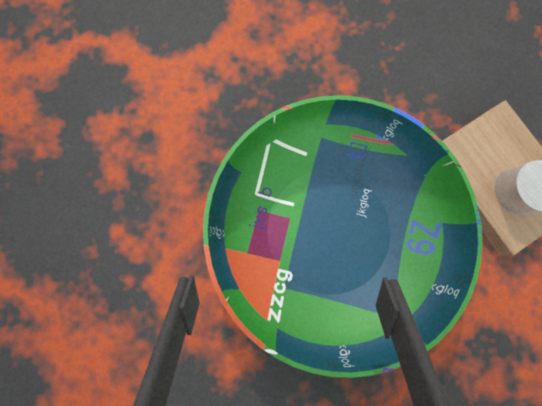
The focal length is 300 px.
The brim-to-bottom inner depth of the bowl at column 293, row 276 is 33 mm.
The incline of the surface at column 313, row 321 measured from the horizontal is 32 degrees.
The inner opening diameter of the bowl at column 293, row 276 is 128 mm.
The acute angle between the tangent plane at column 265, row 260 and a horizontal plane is 24 degrees.
